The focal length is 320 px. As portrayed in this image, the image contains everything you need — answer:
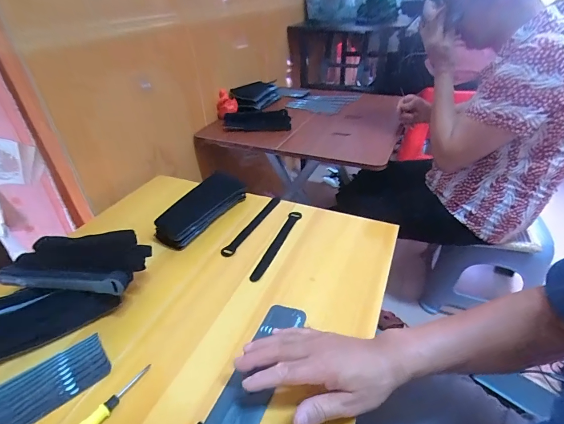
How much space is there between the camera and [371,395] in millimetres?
315

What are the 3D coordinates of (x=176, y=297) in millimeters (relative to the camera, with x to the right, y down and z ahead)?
(-161, 131, 482)

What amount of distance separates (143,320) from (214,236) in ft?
0.63

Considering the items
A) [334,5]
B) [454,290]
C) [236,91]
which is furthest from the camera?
[334,5]

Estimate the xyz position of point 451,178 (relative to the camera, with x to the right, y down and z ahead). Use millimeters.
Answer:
(422, -83, 788)

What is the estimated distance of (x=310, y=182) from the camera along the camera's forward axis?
164.7 centimetres

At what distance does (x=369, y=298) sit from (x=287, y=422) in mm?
202

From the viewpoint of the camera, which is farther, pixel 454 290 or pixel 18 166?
pixel 454 290

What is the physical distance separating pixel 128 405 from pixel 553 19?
3.073 feet

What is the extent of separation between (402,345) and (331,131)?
0.71m

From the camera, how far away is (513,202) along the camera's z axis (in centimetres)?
71.9

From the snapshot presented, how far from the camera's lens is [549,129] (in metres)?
0.62

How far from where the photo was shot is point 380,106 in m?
1.01

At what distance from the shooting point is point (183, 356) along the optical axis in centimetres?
40.9

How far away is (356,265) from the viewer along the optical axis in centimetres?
52.8

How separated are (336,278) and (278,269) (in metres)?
0.09

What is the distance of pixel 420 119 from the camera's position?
888 mm

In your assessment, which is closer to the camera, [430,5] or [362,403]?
[362,403]

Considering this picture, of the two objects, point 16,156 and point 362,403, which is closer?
point 362,403

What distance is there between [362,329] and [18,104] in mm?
699

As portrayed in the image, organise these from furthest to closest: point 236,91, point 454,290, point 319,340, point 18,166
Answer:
point 236,91, point 454,290, point 18,166, point 319,340

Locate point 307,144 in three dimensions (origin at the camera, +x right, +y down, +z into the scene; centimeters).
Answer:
(7.3, -19.0, 89.8)

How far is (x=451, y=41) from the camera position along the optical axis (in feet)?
2.35
